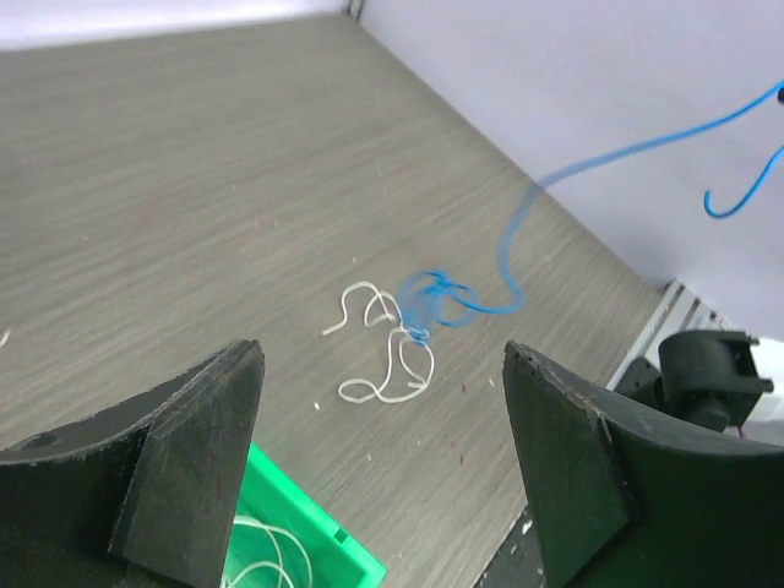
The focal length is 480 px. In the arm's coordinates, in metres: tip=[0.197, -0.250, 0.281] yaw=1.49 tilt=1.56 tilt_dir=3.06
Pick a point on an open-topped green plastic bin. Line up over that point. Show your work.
Open-topped green plastic bin: pixel (271, 499)
Spot straight below the gripper: (261, 539)
Gap right in the picture ~ -0.003 m
Gap up in the picture ~ 0.013 m
Picture right, in the arm's axes = (cos(yaw), sin(yaw)) = (cos(1.49), sin(1.49)) = (0.081, 0.997)
Picture up, in the arm's axes = (-sin(yaw), cos(yaw)) = (-0.997, 0.081)
Move = gap right * picture right + gap up * picture up = -0.003 * (0.081, 0.997) + 0.013 * (-0.997, 0.081) = (-0.013, -0.002) m
New position = tip + move = (0.197, -0.250) + (-0.013, -0.002) = (0.184, -0.252) m
Length of the move = sqrt((-0.013)**2 + (-0.002)**2) = 0.013 m
Lined up to begin with (within 0.02 m)? 0.013 < 0.02, so yes
